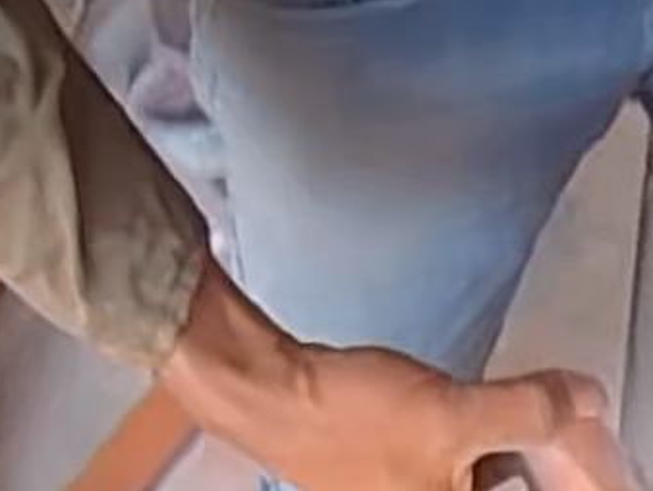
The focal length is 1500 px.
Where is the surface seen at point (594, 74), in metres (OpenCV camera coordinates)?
(0.113, -0.072, 0.652)

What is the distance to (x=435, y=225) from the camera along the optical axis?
0.725m

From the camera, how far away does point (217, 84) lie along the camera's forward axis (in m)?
0.701

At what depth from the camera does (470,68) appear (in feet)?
2.095

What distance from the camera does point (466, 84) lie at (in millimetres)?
647

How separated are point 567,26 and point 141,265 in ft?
0.734

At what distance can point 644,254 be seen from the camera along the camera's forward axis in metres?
1.441

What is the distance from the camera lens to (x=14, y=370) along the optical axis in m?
1.341

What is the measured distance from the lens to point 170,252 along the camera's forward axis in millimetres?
518

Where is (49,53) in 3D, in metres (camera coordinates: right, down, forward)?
(-0.093, -0.064, 0.506)

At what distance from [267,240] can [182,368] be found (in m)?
0.211

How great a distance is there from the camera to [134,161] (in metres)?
0.533

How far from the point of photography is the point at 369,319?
2.443 ft

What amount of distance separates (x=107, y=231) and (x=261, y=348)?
0.067 meters

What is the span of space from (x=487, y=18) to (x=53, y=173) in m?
0.214

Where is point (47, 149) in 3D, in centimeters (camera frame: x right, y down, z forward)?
(-9.2, -3.2, 49.6)

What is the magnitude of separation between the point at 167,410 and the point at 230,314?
0.827 metres
